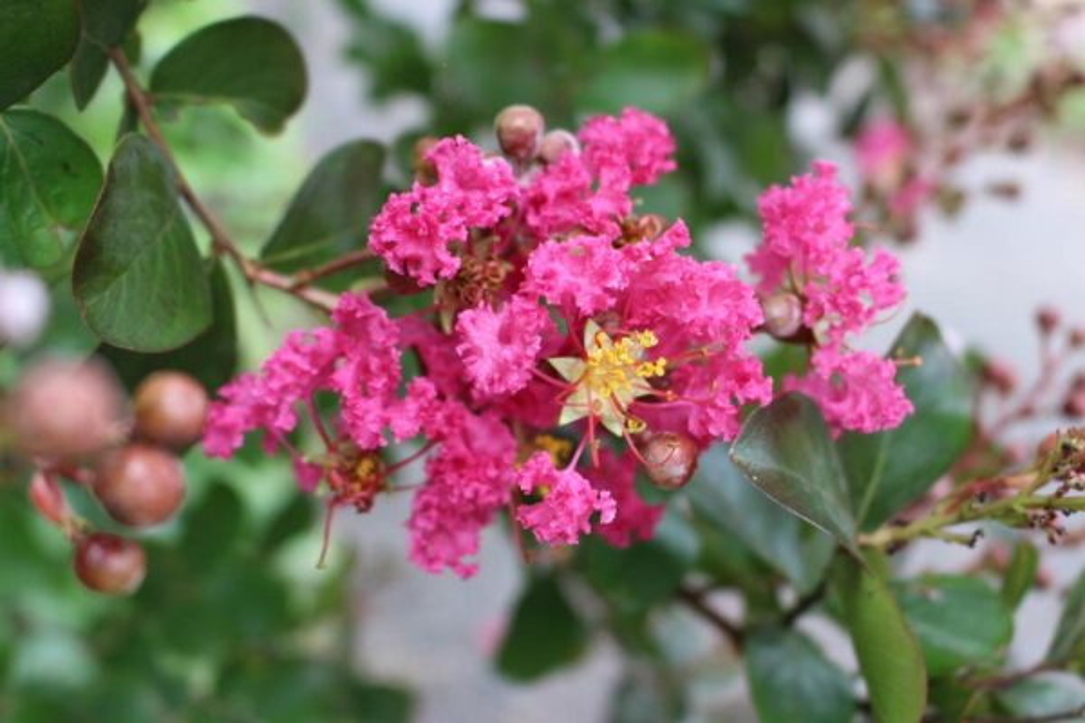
- the brown seed capsule seen at (66, 409) how wide
Tell me briefly.
- 0.4 inches, roughly.
- what depth is the brown seed capsule seen at (66, 409) at
Answer in a sentence.
- That's 7.1 inches.
- What is the true length of the crape myrtle blossom seen at (557, 347), not its size in pixels? Tell me briefly.
- 3.1 inches or so.
- What's the depth of the crape myrtle blossom seen at (557, 347) in this frame? Tell me briefly.
- 7.9 inches.
